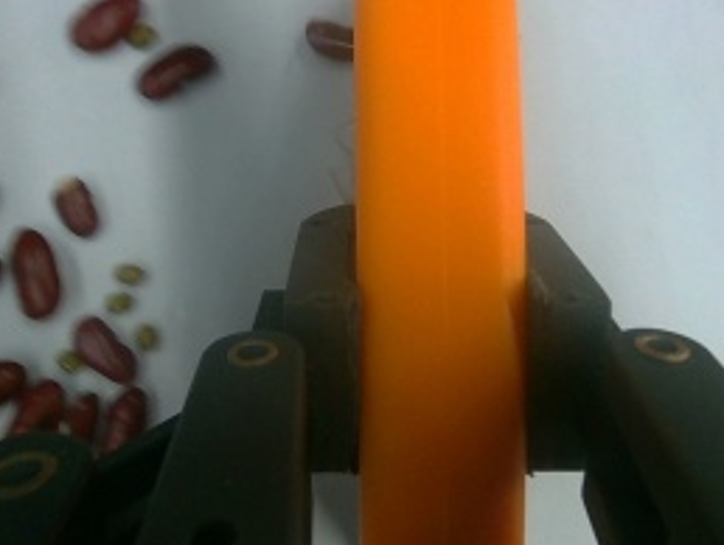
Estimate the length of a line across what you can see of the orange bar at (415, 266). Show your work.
True size ≈ 1.8 cm
Endpoints: (357, 267), (523, 266)
Size in the image = √((523 - 357)² + (267 - 266)²) = 166 px
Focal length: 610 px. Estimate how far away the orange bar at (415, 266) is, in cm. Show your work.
Distance = focal length · true size / size in the image = 610 · 1.8 / 166 = 6.6 cm
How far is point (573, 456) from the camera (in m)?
0.07
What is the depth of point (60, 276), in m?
0.12
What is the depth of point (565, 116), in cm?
17.9
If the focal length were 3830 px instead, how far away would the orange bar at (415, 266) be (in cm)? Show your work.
Distance = focal length · true size / size in the image = 3830 · 1.8 / 166 = 41.5 cm
